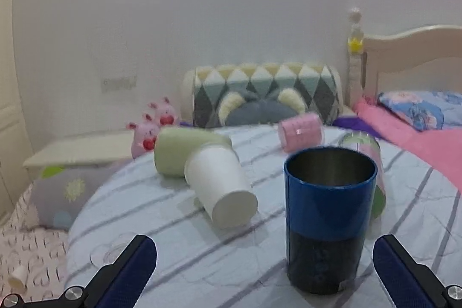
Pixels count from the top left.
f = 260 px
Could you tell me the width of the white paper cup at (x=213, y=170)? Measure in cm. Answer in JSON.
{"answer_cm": 5.7}
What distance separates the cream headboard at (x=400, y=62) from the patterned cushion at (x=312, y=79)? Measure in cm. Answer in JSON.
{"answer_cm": 54.9}
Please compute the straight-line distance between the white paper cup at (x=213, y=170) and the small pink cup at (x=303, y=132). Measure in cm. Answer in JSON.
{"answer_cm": 20.6}
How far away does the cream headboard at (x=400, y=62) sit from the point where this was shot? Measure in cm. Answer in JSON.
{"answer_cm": 121.9}
